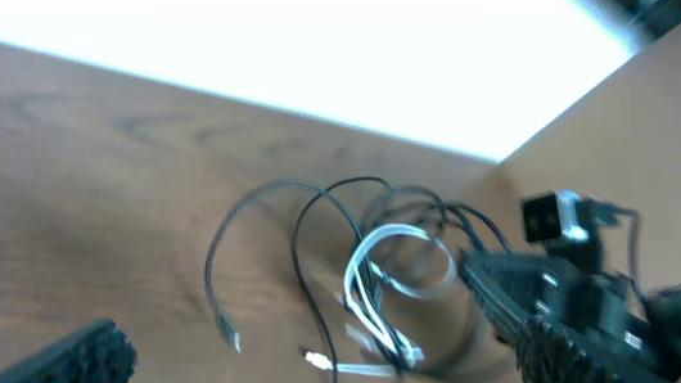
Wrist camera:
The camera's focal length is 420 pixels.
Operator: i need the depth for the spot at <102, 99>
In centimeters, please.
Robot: 50.7
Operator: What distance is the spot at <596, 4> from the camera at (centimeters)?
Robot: 76.4
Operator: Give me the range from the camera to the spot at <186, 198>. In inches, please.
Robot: 19.4
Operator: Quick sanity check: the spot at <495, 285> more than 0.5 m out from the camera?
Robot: No
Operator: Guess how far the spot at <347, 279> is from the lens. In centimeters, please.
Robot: 54.5
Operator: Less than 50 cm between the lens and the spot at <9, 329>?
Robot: Yes
